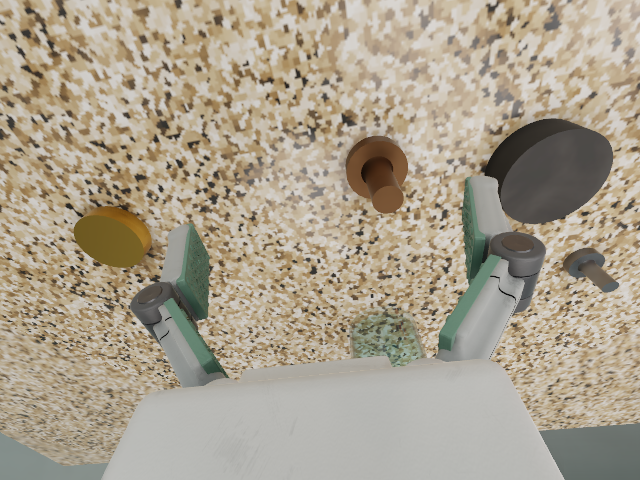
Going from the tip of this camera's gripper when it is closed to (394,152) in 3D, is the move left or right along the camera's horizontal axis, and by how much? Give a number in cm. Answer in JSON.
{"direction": "right", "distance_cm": 4.6}

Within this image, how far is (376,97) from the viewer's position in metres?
0.188

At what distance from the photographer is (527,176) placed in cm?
19.1

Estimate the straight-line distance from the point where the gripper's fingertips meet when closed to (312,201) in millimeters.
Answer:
76

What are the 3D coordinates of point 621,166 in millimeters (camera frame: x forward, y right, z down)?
(213, 216, -53)

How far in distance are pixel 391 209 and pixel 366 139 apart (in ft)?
0.185

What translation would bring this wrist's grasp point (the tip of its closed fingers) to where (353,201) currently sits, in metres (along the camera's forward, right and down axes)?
(0.073, 0.023, -0.019)

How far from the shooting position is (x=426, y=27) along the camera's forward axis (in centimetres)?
16.6

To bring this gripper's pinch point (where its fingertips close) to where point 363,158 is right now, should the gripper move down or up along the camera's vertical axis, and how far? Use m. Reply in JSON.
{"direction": "up", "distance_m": 0.044}

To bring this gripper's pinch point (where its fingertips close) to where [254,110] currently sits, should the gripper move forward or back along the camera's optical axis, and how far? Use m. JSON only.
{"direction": "forward", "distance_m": 0.034}

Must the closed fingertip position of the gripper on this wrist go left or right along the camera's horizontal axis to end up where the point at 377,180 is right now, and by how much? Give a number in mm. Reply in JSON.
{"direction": "right", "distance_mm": 31}

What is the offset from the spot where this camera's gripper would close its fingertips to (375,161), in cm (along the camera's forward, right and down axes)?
(3.8, 3.3, -4.1)

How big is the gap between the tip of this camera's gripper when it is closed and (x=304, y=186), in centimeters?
7.3

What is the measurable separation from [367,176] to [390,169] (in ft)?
0.050

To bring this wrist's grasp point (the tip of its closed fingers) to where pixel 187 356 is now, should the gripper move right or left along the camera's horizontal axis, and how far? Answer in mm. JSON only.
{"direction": "left", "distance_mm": 42}

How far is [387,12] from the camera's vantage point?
16.3cm

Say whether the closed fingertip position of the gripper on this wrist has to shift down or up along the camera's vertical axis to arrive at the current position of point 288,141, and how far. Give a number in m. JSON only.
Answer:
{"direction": "up", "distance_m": 0.057}

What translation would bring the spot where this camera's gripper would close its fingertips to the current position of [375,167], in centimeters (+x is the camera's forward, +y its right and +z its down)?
(3.1, 3.2, -3.6)

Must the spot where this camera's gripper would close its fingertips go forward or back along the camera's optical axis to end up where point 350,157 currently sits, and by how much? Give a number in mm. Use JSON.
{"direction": "forward", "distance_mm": 41}

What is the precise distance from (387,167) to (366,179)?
15 mm
